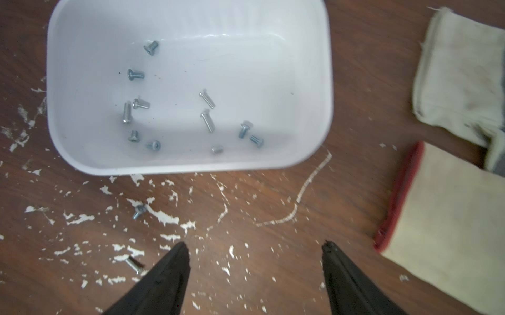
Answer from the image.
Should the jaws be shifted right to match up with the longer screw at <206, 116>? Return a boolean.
false
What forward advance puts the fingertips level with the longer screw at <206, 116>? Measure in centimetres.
~14.5 centimetres
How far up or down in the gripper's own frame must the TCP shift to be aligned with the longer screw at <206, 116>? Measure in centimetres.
3.0 centimetres up
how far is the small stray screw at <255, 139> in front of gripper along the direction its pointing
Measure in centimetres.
~13.1 centimetres
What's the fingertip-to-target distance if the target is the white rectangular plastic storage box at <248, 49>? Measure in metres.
~0.202 metres
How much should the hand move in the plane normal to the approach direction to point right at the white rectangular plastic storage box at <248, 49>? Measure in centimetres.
0.9 centimetres left, 9.7 centimetres up
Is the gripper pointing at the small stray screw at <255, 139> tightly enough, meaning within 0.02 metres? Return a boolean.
true
